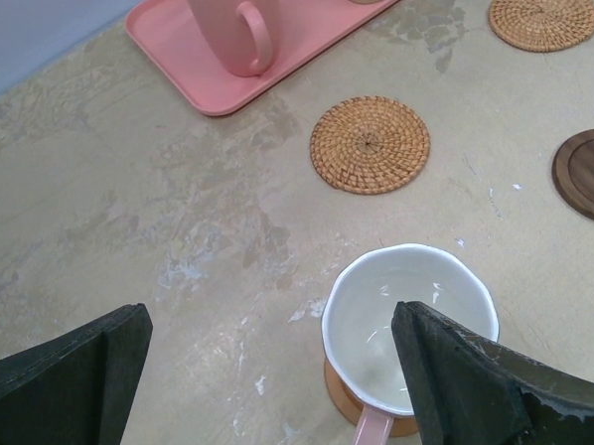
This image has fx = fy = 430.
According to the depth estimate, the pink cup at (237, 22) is fifteen inches from the camera.
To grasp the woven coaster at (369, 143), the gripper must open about four inches.
